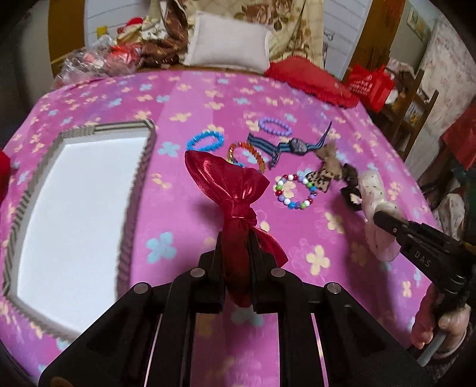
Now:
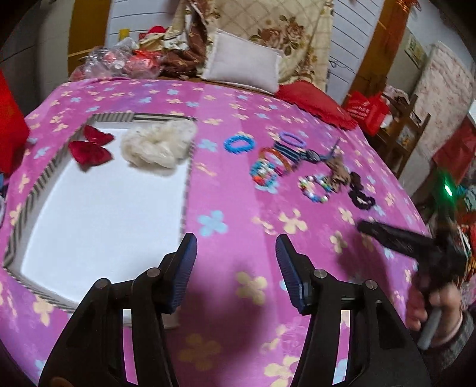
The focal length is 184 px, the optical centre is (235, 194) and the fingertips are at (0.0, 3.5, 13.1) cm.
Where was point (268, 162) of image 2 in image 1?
[238, 161]
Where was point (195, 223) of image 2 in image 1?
[142, 249]
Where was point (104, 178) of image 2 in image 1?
[69, 203]
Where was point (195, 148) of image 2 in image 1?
[153, 155]
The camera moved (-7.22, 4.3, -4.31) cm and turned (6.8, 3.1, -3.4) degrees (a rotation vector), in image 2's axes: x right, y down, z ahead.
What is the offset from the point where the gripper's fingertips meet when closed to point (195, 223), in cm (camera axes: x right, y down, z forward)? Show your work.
Same point in image 1: (142, 249)
Lens distortion: too large to triangulate
Depth by eye ~ 21.7 cm
Right of the camera ~ -4.9 cm
Down from the camera ~ 3.5 cm
Offset = (right, down, depth) - fingertips = (-4.9, 3.5, 21.7) - (0.0, 3.5, 13.1) = (-4.9, 0.0, 8.6) cm
Between the fingers? no
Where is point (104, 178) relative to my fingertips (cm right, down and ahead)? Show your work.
Same point in image 1: (69, 203)
Lens distortion: too large to triangulate
Depth by eye ~ 21.7 cm
Right of the camera ~ -19.1 cm
Down from the camera ~ -2.3 cm
Offset = (right, down, depth) - fingertips = (-19.1, -2.3, 21.7) - (0.0, 3.5, 13.1) = (-19.1, -5.8, 8.6) cm
Between the fingers? no
